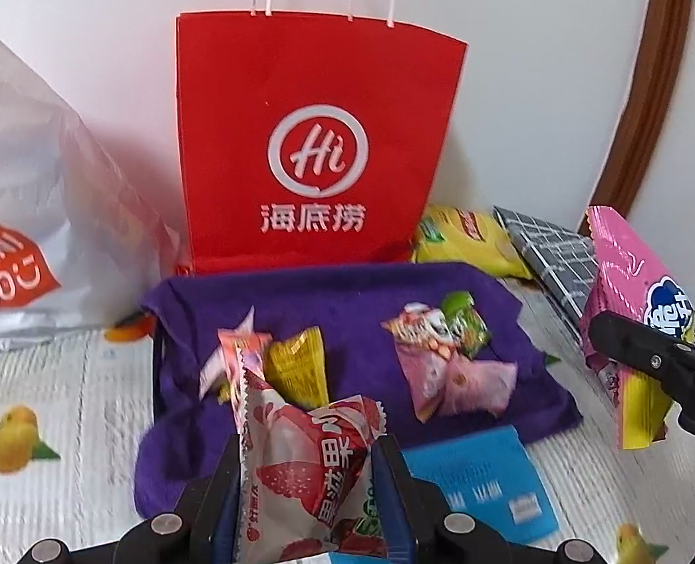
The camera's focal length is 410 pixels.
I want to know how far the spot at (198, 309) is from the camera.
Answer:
367 millimetres
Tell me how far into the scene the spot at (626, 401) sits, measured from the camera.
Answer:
142 millimetres
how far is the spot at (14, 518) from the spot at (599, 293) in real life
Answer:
392 millimetres
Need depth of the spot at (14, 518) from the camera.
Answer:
184 millimetres
